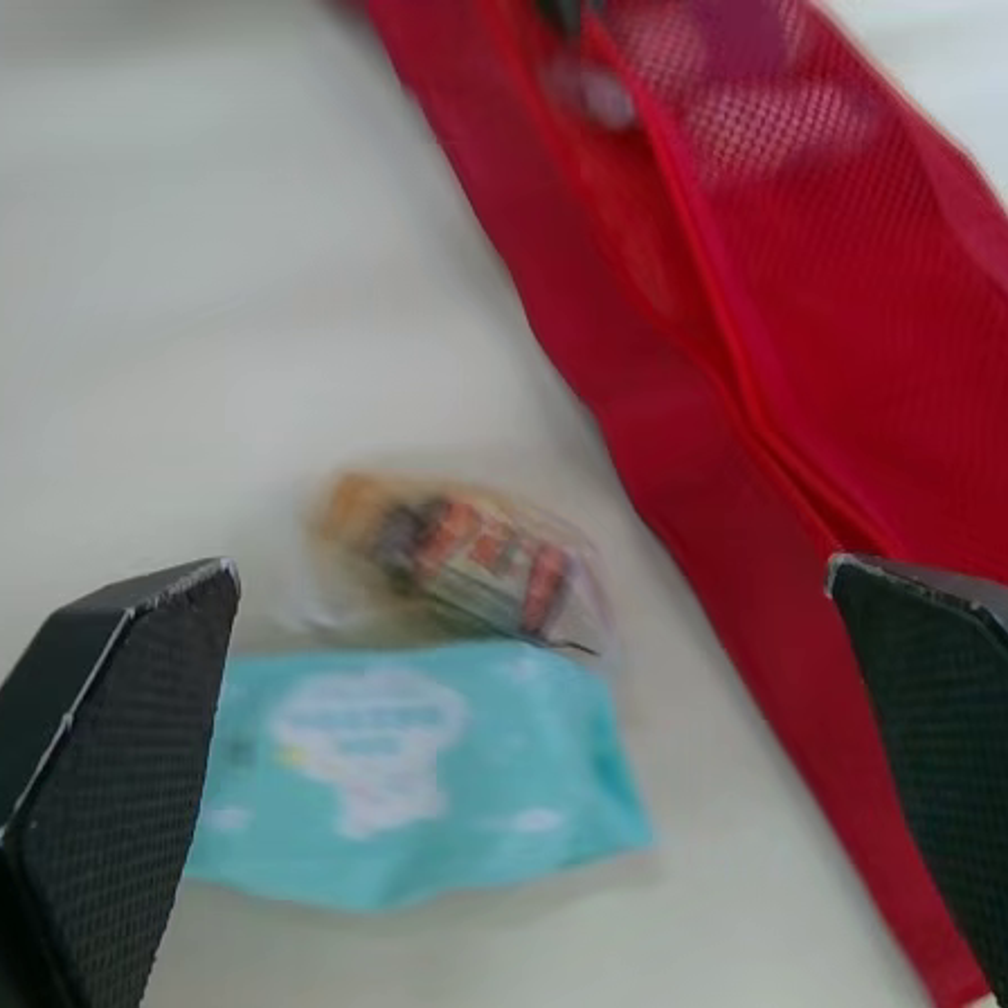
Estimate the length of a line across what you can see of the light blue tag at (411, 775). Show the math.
True size ≈ 4.7 cm
Edges: (404, 654), (420, 898)
Apparent size = √((420 − 404)² + (898 − 654)²) = 245 px
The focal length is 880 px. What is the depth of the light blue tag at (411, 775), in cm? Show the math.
Depth = focal length × true size ÷ apparent size = 880 × 4.7 ÷ 245 = 16.9 cm
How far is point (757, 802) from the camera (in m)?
0.20
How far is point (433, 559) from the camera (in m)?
0.20
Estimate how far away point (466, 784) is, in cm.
17.0
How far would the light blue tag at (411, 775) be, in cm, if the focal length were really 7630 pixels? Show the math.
Depth = focal length × true size ÷ apparent size = 7630 × 4.7 ÷ 245 = 146.4 cm
